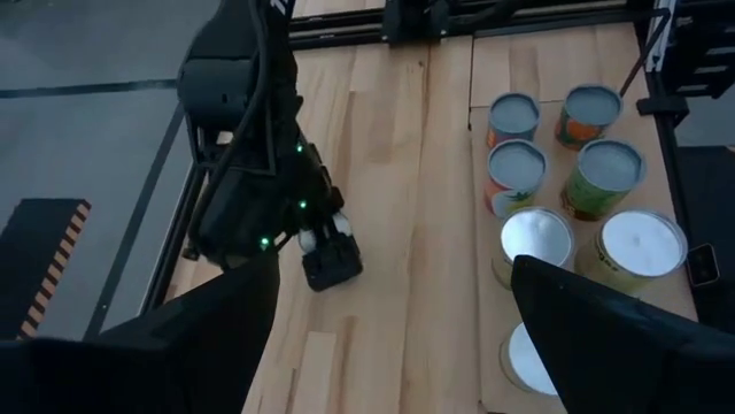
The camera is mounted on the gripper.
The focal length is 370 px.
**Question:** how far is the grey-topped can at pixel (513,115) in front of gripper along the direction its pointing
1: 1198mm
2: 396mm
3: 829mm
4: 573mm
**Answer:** 2

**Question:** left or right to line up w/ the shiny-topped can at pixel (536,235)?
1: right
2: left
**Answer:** 1

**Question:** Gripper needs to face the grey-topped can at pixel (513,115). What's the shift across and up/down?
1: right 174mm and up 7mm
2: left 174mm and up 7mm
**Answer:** 1

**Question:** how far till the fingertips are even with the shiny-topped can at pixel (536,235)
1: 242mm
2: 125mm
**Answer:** 1

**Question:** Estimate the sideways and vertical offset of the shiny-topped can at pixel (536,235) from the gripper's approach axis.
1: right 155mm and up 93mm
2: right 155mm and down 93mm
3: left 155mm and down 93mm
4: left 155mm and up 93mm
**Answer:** 2

